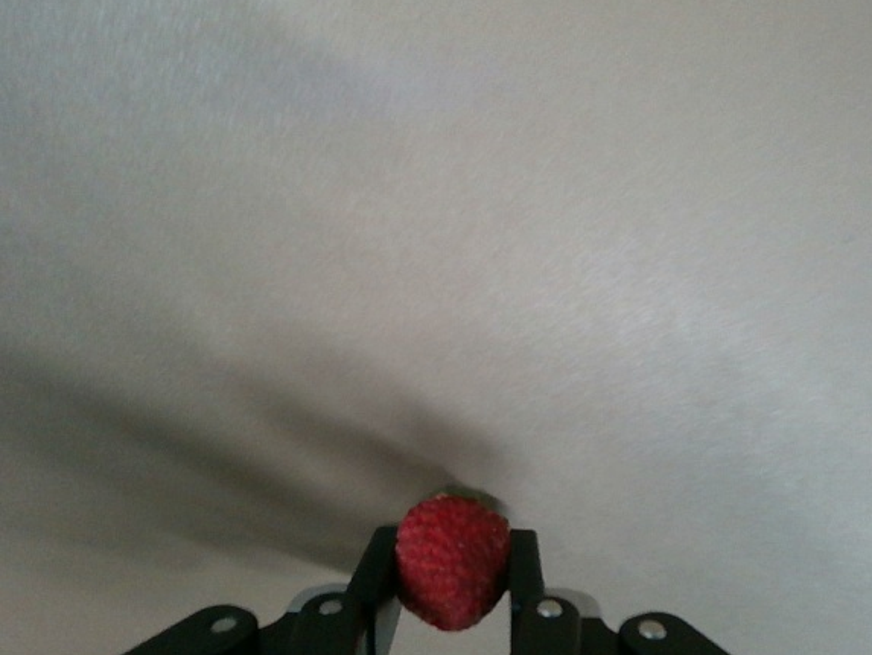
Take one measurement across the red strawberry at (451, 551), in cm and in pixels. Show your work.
Physical span ~ 3.1 cm
Edge pixels: (442, 628), (459, 496)
Span in the image = sqrt((459 - 442)**2 + (628 - 496)**2) = 133 px
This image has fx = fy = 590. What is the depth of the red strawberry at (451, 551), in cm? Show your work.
Distance from the camera = focal length * physical span / span in the image = 590 * 3.1 / 133 = 13.8 cm
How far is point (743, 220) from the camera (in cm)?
15.2
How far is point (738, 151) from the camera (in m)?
0.15
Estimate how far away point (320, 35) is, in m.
0.13
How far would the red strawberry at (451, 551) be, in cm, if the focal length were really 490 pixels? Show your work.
Distance from the camera = focal length * physical span / span in the image = 490 * 3.1 / 133 = 11.4 cm
